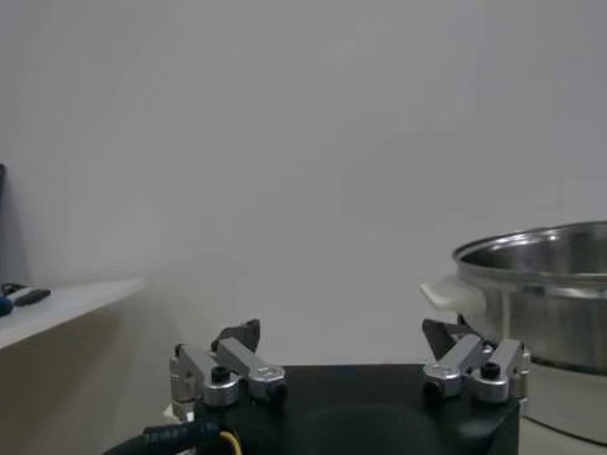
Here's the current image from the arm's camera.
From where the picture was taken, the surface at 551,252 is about 49.0 centimetres away.
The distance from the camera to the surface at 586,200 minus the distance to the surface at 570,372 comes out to 32.5 centimetres.
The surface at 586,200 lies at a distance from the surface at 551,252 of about 19.7 centimetres.
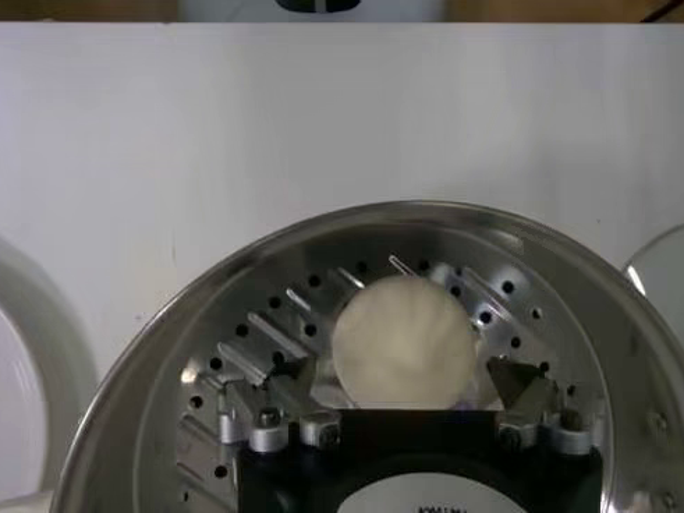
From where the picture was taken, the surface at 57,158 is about 38.7 centimetres away.
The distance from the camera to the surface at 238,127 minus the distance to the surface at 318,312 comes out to 14.1 centimetres.
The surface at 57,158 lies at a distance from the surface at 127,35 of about 11.3 centimetres.
